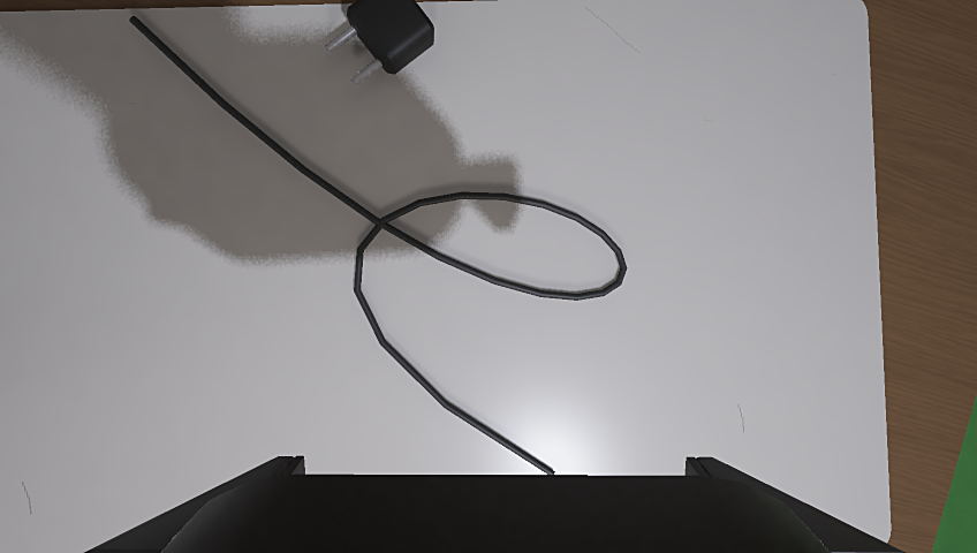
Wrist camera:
Going by the hand-eye camera, the hand must shift toward the charger at x=386, y=33 up.
In this image, the charger at x=386, y=33 sits on the gripper's left.
Moving straight along its axis, the tool tip reaches the level of the charger at x=386, y=33 after 4.9 in.
The approach-axis offset between the TCP and point x=504, y=287 is 5.2 in.
Centering the tool tip on point x=953, y=130 calls for a sideways translation of 10.3 in to the right.
To reach point x=539, y=168, the hand has to go right.
The gripper is lined up with point x=504, y=287 once it moves 0.2 in to the right and 0.9 in up.
